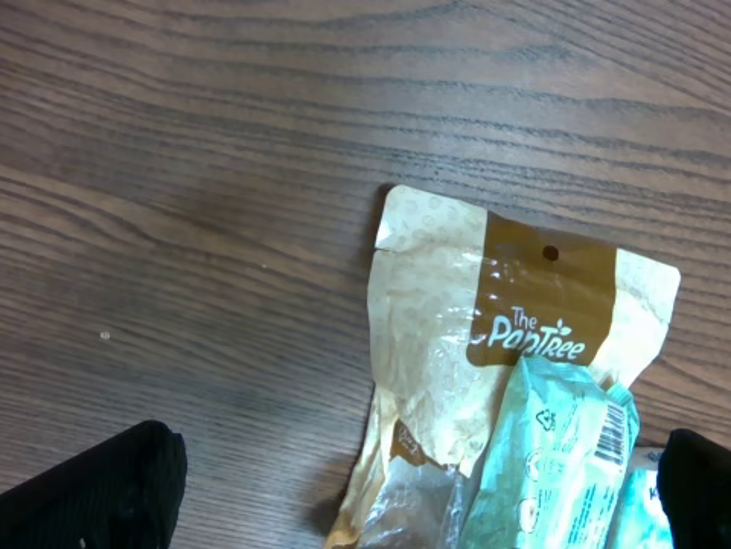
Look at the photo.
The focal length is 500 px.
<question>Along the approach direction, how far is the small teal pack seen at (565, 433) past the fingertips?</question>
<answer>Estimated 0.081 m.</answer>
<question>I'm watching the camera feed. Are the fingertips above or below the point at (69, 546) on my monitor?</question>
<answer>The fingertips appear above the point at (69, 546) in the image.</answer>
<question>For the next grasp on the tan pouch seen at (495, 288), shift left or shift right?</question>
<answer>Right, that's it.</answer>
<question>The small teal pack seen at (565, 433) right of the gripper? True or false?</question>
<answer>true</answer>
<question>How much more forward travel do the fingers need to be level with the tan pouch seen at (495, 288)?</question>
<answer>Roughly 0.108 m.</answer>
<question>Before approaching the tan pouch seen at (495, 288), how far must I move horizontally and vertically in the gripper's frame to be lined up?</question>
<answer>Aligning the claw with the tan pouch seen at (495, 288) in the gripper frame takes 0.032 m to the right and 0.021 m down.</answer>
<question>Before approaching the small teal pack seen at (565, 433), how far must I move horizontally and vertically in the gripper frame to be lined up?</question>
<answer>Move 0.061 m to the right and 0.074 m down.</answer>
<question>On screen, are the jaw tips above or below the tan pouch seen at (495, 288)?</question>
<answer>The jaw tips appear below the tan pouch seen at (495, 288) in the image.</answer>
